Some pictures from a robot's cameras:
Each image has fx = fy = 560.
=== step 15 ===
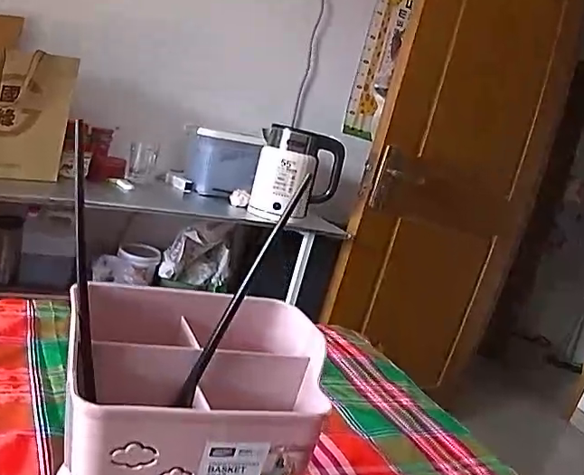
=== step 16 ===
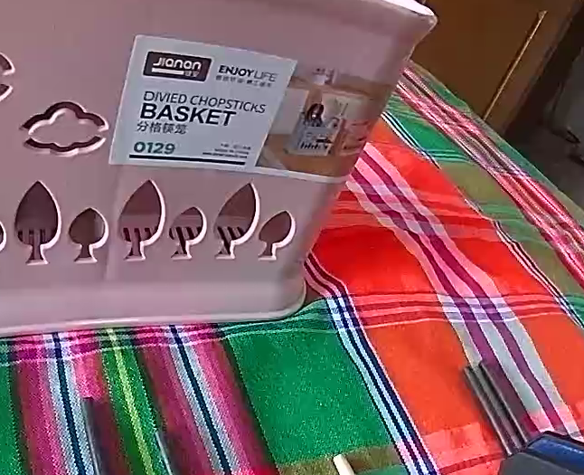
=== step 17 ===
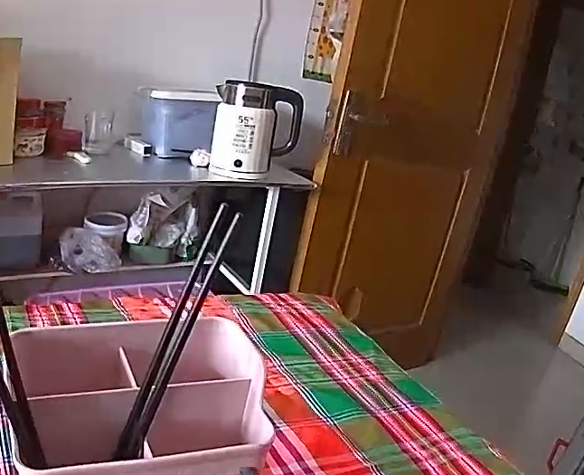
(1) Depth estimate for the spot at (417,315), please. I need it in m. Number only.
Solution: 2.02
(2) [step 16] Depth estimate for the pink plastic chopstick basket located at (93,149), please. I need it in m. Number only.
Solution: 0.13
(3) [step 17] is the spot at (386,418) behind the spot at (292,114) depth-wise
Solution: Nope
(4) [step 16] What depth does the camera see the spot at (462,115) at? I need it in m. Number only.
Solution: 0.47
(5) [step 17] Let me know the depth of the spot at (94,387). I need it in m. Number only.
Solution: 0.33
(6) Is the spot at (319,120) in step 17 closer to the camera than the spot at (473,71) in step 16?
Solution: Nope
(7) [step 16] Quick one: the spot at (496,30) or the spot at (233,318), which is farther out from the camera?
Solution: spot at (496,30)
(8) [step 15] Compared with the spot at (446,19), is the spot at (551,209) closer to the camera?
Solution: Nope
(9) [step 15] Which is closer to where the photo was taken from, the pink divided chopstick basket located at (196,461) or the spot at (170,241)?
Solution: pink divided chopstick basket located at (196,461)
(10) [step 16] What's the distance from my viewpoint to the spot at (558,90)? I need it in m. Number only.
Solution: 3.09
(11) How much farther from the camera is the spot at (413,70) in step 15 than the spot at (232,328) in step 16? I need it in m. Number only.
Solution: 1.27
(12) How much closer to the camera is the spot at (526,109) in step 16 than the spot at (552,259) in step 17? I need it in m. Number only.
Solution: 0.95
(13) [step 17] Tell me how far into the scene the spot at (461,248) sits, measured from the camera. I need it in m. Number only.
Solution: 2.04
